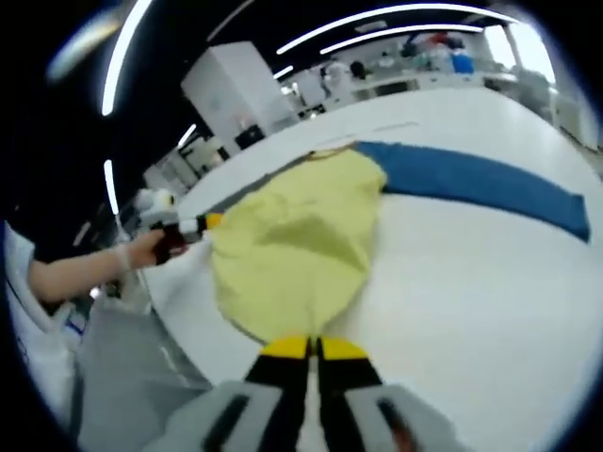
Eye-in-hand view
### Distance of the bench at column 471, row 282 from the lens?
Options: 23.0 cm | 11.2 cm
11.2 cm

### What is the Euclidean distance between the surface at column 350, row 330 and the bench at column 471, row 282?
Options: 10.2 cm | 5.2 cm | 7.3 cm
10.2 cm

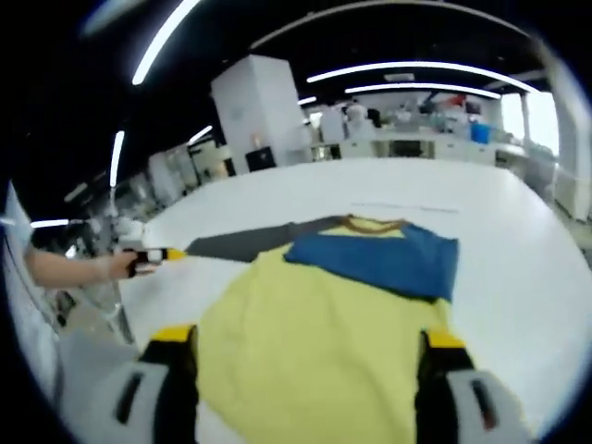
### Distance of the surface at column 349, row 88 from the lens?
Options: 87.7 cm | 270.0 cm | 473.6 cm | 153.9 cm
473.6 cm

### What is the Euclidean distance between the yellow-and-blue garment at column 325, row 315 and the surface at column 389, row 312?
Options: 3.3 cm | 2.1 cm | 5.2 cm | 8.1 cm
8.1 cm

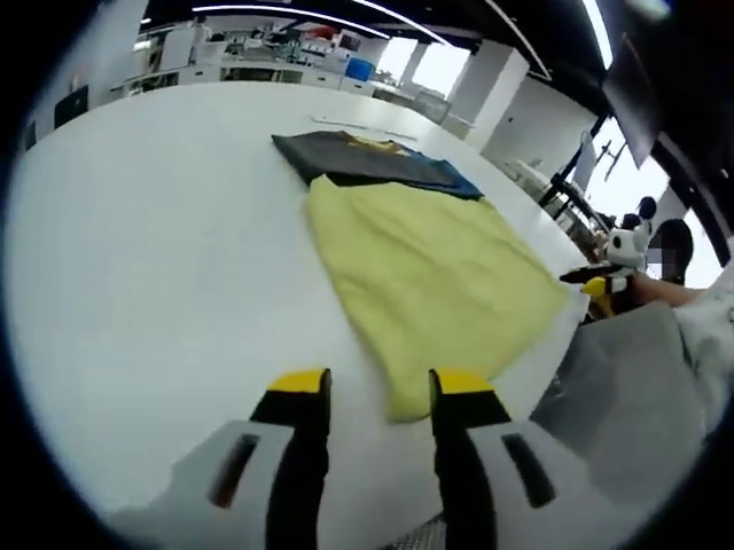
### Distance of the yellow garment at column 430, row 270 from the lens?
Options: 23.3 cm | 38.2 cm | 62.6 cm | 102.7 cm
23.3 cm

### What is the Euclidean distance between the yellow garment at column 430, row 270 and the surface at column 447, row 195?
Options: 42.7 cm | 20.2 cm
20.2 cm

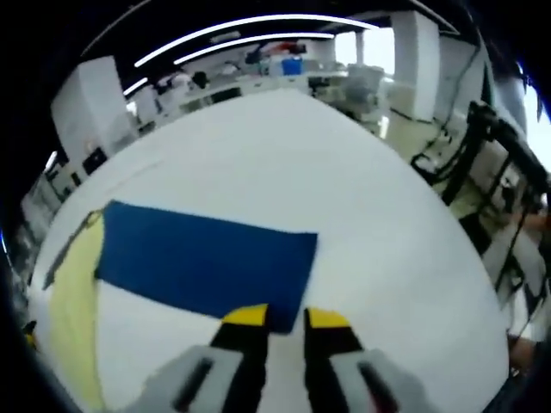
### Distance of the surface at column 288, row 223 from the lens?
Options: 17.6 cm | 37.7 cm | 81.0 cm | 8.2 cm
17.6 cm

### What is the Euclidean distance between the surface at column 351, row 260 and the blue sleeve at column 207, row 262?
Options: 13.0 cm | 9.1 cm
13.0 cm

